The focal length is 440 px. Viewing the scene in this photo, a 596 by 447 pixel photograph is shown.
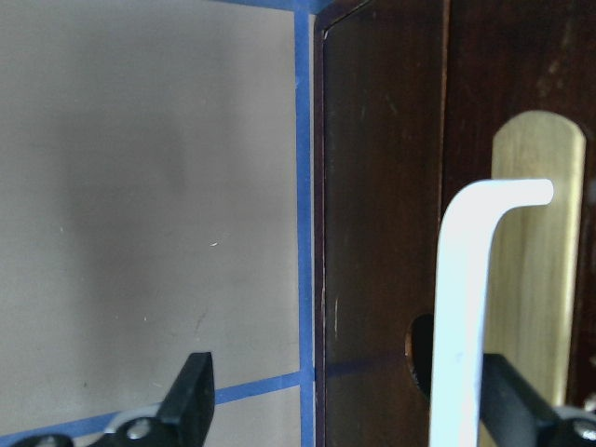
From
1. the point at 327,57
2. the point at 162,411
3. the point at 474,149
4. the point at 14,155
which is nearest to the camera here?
the point at 162,411

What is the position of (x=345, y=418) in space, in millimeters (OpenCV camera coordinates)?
(24, 119, 263)

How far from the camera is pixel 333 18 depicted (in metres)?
0.242

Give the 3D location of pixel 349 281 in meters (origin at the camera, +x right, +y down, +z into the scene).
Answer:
(0.025, 0.034, 0.247)

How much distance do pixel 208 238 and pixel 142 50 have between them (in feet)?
0.359

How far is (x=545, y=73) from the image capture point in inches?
5.27

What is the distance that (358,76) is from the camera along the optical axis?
0.739ft

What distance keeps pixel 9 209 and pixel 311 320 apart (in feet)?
0.615

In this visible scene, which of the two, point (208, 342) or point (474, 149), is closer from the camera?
point (474, 149)

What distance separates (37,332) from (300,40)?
222 millimetres

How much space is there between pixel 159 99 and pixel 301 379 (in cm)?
20.3

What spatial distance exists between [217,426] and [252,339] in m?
0.061

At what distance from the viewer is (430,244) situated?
0.186 metres

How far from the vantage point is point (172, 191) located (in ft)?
0.818

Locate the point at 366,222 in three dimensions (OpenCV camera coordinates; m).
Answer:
(0.032, 0.000, 0.228)

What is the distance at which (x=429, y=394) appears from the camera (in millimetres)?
194

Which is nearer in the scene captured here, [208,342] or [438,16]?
[438,16]

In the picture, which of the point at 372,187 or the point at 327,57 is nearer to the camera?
the point at 372,187

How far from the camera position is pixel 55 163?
0.223m

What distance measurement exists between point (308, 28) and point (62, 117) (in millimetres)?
148

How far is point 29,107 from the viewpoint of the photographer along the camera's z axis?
0.215 meters

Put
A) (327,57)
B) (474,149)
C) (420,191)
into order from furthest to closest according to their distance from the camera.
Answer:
(327,57) → (420,191) → (474,149)

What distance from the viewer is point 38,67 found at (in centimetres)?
21.4
